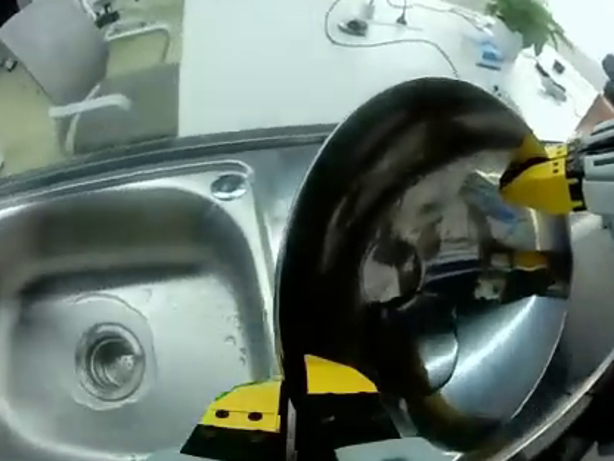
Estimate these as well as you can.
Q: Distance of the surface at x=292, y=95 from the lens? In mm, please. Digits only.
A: 486
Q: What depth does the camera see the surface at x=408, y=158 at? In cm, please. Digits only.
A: 14.6
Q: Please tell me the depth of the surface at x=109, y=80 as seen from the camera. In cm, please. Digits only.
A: 101.7
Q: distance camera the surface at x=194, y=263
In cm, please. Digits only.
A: 38.0
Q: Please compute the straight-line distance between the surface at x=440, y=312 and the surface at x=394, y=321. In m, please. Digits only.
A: 0.033
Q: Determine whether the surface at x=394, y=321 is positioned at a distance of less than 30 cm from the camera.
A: yes
